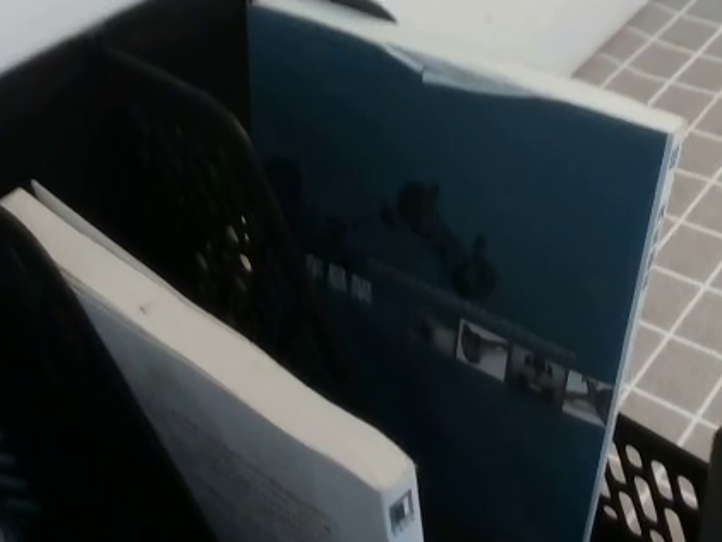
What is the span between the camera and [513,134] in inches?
14.00

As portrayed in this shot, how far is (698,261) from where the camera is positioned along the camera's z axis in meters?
0.686

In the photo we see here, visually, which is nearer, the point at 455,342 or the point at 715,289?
the point at 455,342

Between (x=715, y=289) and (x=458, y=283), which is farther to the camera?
(x=715, y=289)

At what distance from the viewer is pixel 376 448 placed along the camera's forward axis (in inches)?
10.35

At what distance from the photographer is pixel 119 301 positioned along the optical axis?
308 millimetres

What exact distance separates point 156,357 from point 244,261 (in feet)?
0.350

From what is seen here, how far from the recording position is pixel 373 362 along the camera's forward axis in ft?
1.581

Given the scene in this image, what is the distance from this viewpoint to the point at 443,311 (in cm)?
42.9

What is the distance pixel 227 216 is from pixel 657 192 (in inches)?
6.32

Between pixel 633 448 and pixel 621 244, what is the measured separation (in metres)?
0.158

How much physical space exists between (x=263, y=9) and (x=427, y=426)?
20.4cm

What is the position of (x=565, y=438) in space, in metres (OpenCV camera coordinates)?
(0.084, 0.069, 0.424)

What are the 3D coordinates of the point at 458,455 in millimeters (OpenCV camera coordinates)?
(45, 85, 478)

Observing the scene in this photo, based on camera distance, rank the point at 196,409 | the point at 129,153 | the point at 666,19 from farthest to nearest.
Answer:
1. the point at 666,19
2. the point at 129,153
3. the point at 196,409

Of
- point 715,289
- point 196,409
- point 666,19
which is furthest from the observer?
point 666,19

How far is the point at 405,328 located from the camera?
0.452 meters

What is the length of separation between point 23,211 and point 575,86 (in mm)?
190

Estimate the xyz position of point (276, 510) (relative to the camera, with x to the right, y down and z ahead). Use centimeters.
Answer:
(-2.5, 7.0, 30.7)

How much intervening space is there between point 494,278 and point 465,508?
14.8 centimetres

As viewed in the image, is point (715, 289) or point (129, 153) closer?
point (129, 153)

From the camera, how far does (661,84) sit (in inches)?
33.20

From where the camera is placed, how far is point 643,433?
46.8cm
